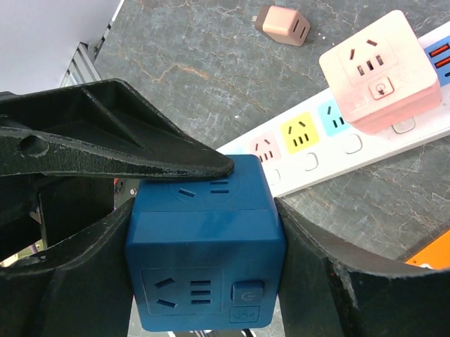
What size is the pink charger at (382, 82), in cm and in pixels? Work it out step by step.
True size ≈ 7.4 cm
Opposite edges: (356, 34), (403, 120)
Apparent size = √((403 − 356)² + (120 − 34)²) = 98 px
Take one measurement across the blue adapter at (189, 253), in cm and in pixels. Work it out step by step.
True size ≈ 5.7 cm
Opposite edges: (129, 267), (282, 233)
Apparent size = √((282 − 129)² + (267 − 233)²) = 157 px
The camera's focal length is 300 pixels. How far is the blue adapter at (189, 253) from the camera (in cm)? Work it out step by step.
Distance from the camera = focal length × true size ÷ apparent size = 300 × 5.7 ÷ 157 = 10.9 cm
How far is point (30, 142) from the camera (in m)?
0.11
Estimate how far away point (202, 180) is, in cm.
13.4
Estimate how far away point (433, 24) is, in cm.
25.9
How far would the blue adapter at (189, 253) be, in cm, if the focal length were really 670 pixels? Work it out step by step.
Distance from the camera = focal length × true size ÷ apparent size = 670 × 5.7 ÷ 157 = 24.3 cm
